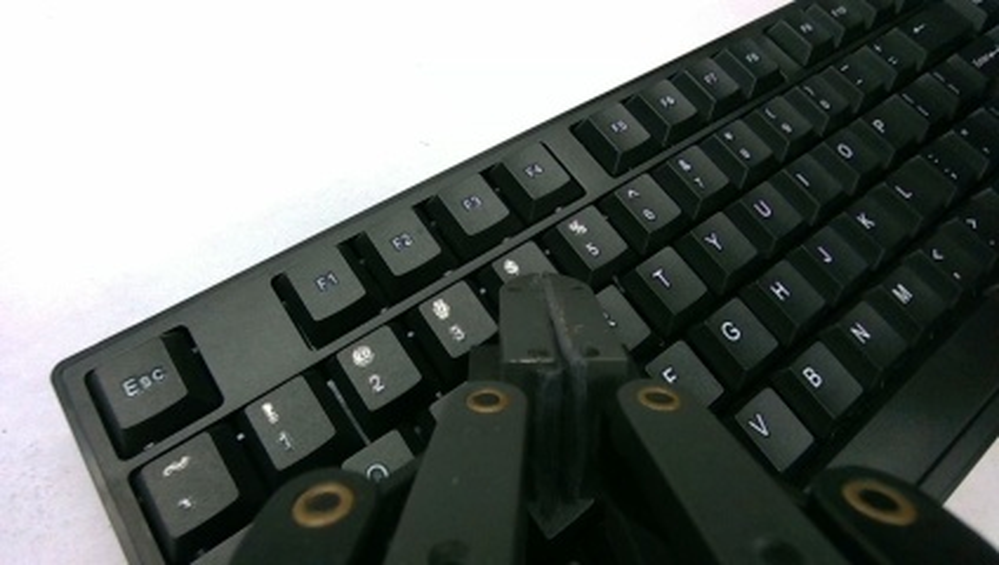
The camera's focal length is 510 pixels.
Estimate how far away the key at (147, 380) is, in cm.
10.0
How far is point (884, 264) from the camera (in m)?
0.135
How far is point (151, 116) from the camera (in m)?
0.148
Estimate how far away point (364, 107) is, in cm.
15.9
